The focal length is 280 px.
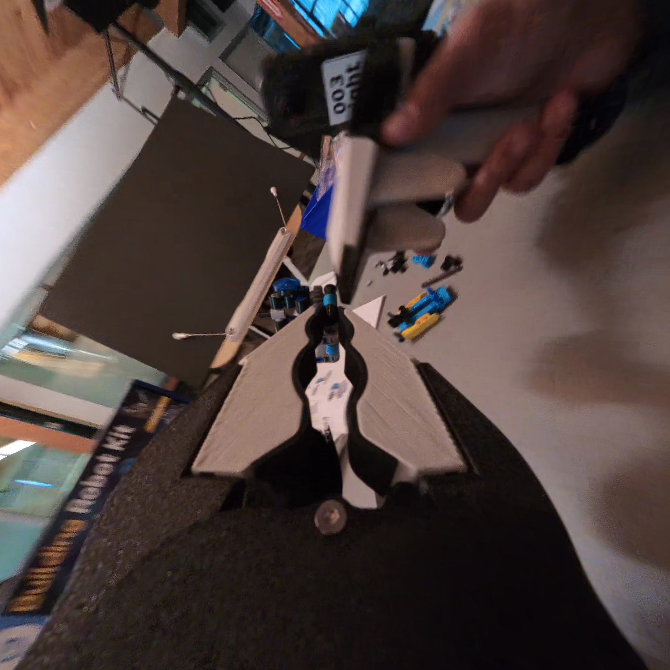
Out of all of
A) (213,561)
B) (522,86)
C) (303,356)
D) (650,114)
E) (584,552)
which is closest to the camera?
(213,561)

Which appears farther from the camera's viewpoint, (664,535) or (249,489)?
(664,535)

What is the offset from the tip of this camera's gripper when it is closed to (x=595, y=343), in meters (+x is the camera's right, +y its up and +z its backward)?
(0.143, -0.019, -0.002)

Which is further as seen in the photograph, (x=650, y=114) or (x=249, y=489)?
(x=650, y=114)

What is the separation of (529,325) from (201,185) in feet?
1.748

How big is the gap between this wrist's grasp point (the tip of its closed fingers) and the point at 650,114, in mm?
252

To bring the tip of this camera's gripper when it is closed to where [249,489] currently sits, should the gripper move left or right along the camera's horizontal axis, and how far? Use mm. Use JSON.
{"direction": "left", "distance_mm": 18}

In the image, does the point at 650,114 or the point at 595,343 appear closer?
the point at 595,343

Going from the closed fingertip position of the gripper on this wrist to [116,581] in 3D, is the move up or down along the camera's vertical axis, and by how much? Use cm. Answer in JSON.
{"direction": "down", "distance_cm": 5.5}

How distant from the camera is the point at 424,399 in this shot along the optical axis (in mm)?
82

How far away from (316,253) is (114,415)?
3.524 meters

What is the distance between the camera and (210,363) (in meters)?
0.455

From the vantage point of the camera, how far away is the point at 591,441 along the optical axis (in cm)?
13.7

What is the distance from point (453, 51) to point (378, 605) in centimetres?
20.2

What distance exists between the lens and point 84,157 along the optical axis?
3254 millimetres

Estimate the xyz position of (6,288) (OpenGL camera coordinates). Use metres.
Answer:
(-3.389, 0.480, -2.899)

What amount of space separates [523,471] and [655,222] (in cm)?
19.0

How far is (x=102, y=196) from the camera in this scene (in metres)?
3.330

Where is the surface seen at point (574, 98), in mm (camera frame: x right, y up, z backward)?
(122, 120, -143)

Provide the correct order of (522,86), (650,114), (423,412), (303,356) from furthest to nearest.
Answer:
(650,114) → (522,86) → (303,356) → (423,412)

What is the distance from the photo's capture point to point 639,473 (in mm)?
119

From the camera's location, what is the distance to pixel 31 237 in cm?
301.0

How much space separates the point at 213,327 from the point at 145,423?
0.164 meters

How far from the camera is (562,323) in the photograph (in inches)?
6.80

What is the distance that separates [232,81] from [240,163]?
523.8 cm

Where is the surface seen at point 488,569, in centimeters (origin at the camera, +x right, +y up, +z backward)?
(2.5, -3.8, -4.5)

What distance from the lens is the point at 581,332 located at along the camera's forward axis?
162 millimetres
